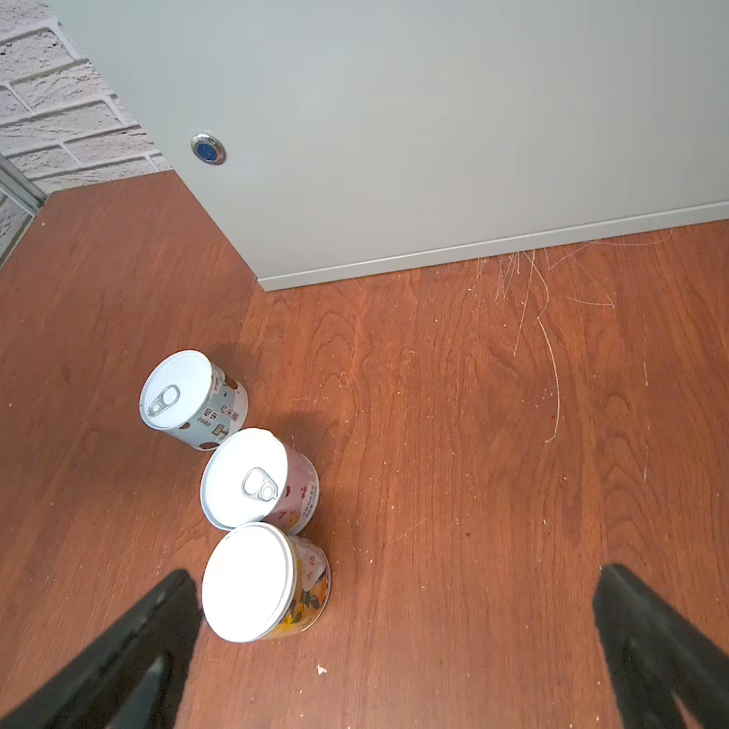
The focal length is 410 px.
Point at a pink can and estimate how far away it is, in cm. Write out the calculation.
Location: (259, 482)
Opposite edges: (202, 476), (318, 484)
Apparent size = √((318 − 202)² + (484 − 476)²) = 116 px
Real size ≈ 9.3 cm
Depth = focal length × real size / apparent size = 410 × 9.3 / 116 = 32.9 cm
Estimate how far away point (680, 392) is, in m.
0.327
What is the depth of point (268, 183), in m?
0.372
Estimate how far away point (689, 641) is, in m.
0.069
